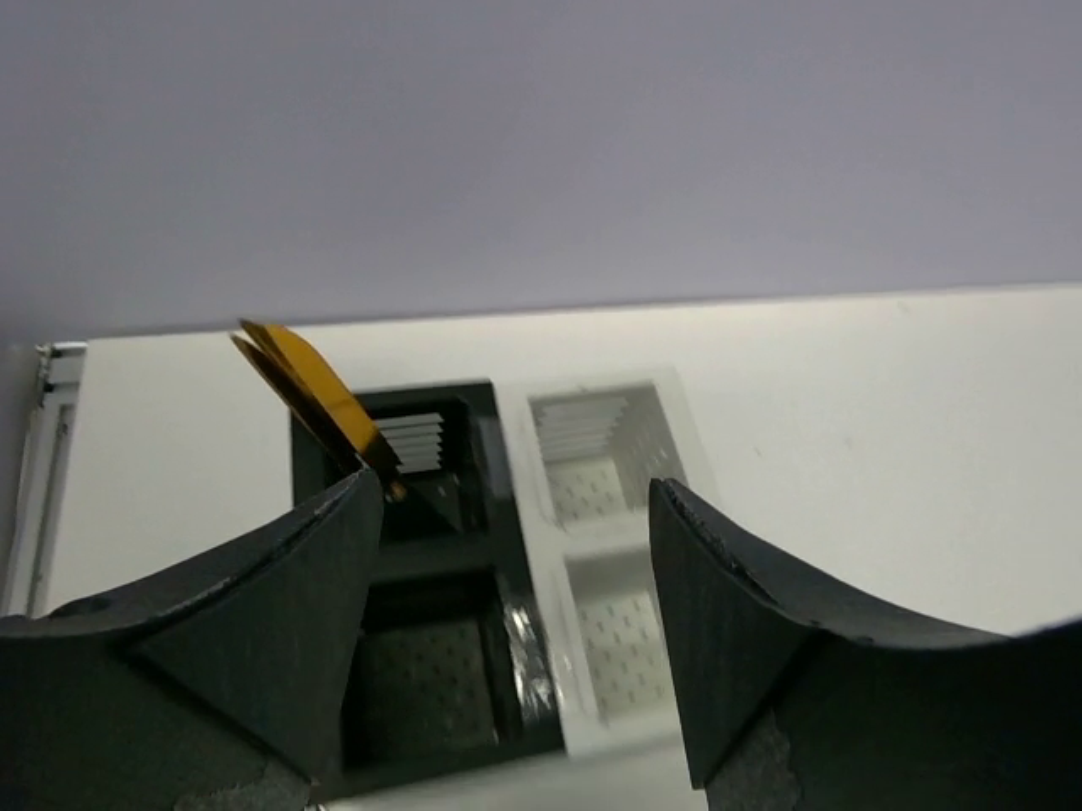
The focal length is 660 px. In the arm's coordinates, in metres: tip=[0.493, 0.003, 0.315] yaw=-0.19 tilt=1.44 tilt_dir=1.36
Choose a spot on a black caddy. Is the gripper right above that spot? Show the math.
Black caddy: pixel (425, 678)
Spot straight below the gripper: (463, 688)
Offset right in the image ≈ -0.022 m
Offset up in the image ≈ 0.004 m
Image right, in the arm's axes = (cos(yaw), sin(yaw)) = (cos(-0.19), sin(-0.19)) = (0.982, -0.189)
Image up, in the arm's axes = (-sin(yaw), cos(yaw)) = (0.189, 0.982)
Move = offset right * image right + offset up * image up = -0.022 * (0.982, -0.189) + 0.004 * (0.189, 0.982) = (-0.021, 0.008) m
Goal = tip + move = (0.493, 0.003) + (-0.021, 0.008) = (0.472, 0.011) m
Length of the move = sqrt((-0.021)^2 + 0.008^2) = 0.022 m
Lined up (within 0.02 m)? 0.022 >= 0.02, so no
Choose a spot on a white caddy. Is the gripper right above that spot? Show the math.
White caddy: pixel (609, 560)
Spot straight below the gripper: (463, 688)
Offset right in the image ≈ 0.068 m
Offset up in the image ≈ 0.050 m
Image right, in the arm's axes = (cos(yaw), sin(yaw)) = (cos(-0.19), sin(-0.19)) = (0.982, -0.189)
Image up, in the arm's axes = (-sin(yaw), cos(yaw)) = (0.189, 0.982)
Move = offset right * image right + offset up * image up = 0.068 * (0.982, -0.189) + 0.050 * (0.189, 0.982) = (0.076, 0.036) m
Goal = tip + move = (0.493, 0.003) + (0.076, 0.036) = (0.569, 0.039) m
Length of the move = sqrt(0.076^2 + 0.036^2) = 0.084 m
Lined up (within 0.02 m)? 0.084 >= 0.02, so no
